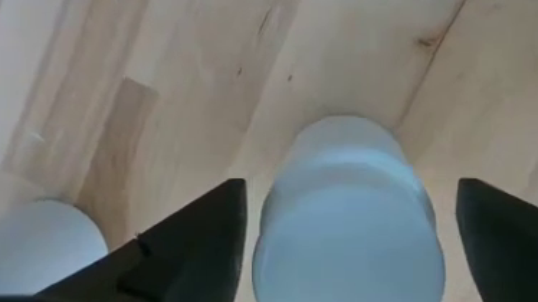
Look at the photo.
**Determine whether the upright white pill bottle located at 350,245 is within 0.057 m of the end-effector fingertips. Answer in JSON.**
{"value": true}

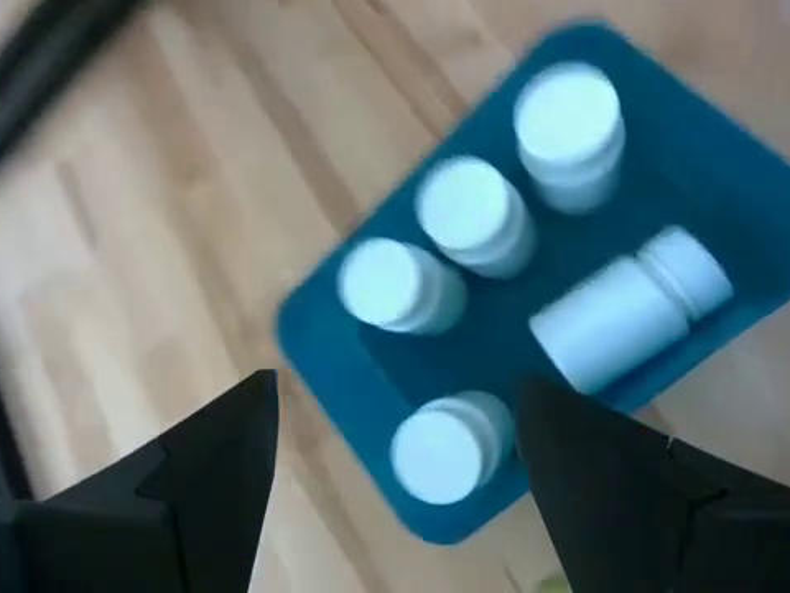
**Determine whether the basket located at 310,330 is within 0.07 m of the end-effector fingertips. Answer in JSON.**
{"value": false}

